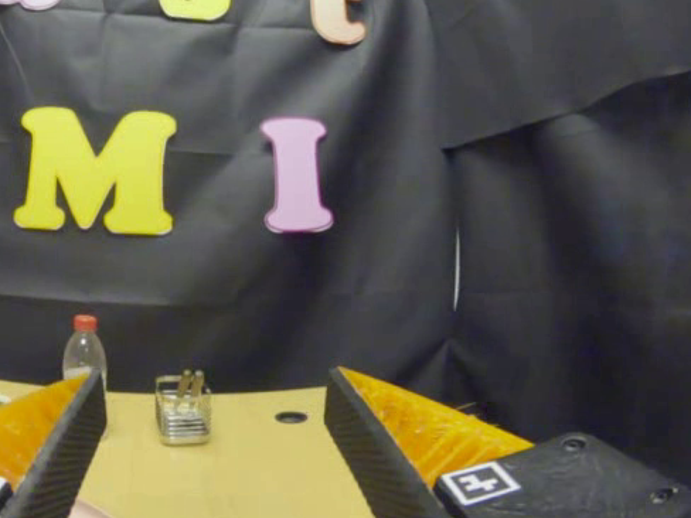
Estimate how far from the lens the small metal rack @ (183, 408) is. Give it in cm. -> 62.1 centimetres.
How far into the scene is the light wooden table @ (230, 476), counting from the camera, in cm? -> 53.9 centimetres.
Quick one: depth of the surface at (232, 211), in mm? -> 1016 millimetres.
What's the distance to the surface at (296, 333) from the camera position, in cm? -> 110.4 centimetres.
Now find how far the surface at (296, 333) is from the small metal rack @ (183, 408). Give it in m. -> 0.499 metres.
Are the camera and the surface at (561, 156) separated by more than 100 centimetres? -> No.
